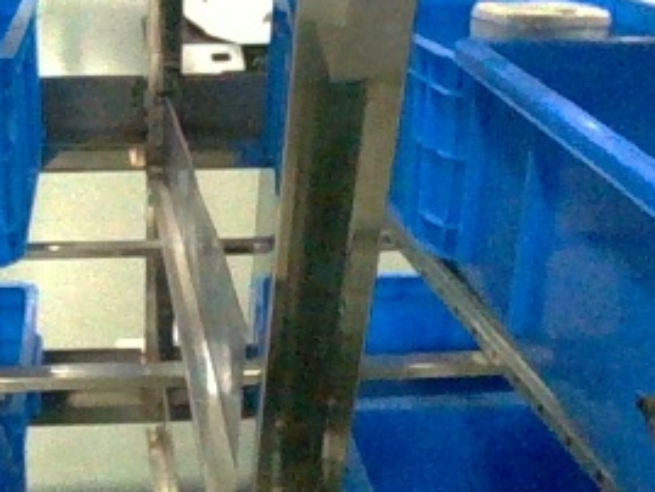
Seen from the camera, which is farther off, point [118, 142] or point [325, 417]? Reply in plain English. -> Farther: point [118, 142]
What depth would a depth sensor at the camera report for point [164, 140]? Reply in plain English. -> The depth is 39.7 in.
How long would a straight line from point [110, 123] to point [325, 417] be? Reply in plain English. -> About 30.9 in, straight-line.
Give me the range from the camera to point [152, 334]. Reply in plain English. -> Point [152, 334] sits about 50.3 in away.
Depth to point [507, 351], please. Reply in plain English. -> The camera is 26.1 in from point [507, 351].
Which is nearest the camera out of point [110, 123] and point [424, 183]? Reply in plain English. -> That would be point [424, 183].
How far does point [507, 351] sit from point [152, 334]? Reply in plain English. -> 27.7 in
